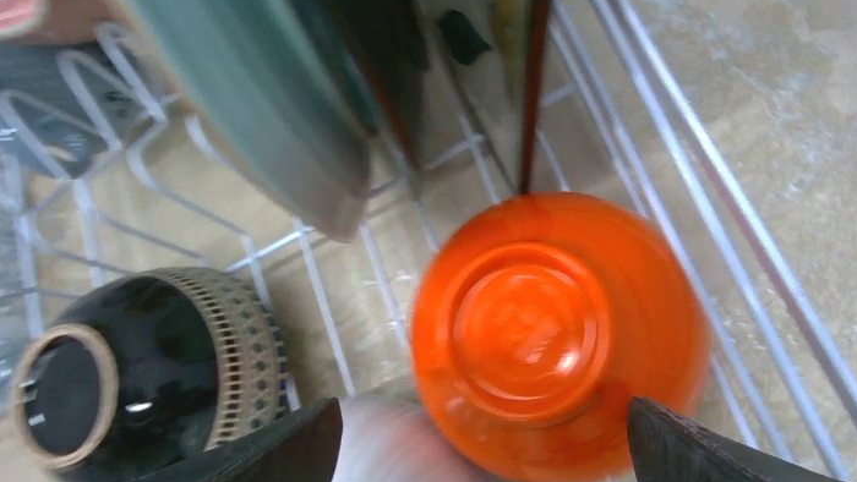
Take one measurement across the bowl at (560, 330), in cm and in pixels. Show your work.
Physical size ≈ 9.4 cm
Edge pixels: (445, 436), (664, 242)
Apparent size = √((664 - 445)² + (436 - 242)²) = 293 px
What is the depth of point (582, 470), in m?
0.160
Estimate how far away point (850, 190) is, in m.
0.202
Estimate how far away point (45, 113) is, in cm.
25.0
